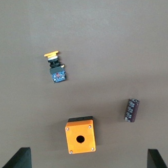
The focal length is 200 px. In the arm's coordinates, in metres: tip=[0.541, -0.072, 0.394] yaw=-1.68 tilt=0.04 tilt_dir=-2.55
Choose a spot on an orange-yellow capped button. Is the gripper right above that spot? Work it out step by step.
Orange-yellow capped button: at (55, 65)
Going straight down, the gripper lands at: (95, 82)
Gap right in the picture ≈ -0.104 m
Gap up in the picture ≈ 0.050 m
Picture right, in the arm's axes = (cos(yaw), sin(yaw)) = (cos(-1.68), sin(-1.68)) = (-0.109, -0.994)
Picture up, in the arm's axes = (-sin(yaw), cos(yaw)) = (0.994, -0.109)
Move = gap right * picture right + gap up * picture up = -0.104 * (-0.109, -0.994) + 0.050 * (0.994, -0.109) = (0.061, 0.098) m
Target = tip + move = (0.541, -0.072) + (0.061, 0.098) = (0.602, 0.026) m
Length of the move = sqrt(0.061^2 + 0.098^2) = 0.115 m
Lined up (within 0.02 m)? 0.115 >= 0.02, so no
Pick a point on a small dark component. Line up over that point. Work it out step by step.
Small dark component: at (131, 110)
Going straight down, the gripper lands at: (95, 82)
Gap right in the picture ≈ 0.099 m
Gap up in the picture ≈ -0.075 m
Picture right, in the arm's axes = (cos(yaw), sin(yaw)) = (cos(-1.68), sin(-1.68)) = (-0.109, -0.994)
Picture up, in the arm's axes = (-sin(yaw), cos(yaw)) = (0.994, -0.109)
Move = gap right * picture right + gap up * picture up = 0.099 * (-0.109, -0.994) + (-0.075) * (0.994, -0.109) = (-0.085, -0.090) m
Target = tip + move = (0.541, -0.072) + (-0.085, -0.090) = (0.456, -0.162) m
Length of the move = sqrt((-0.085)^2 + (-0.090)^2) = 0.124 m
Lined up before the move (within 0.02 m)? 0.124 >= 0.02, so no
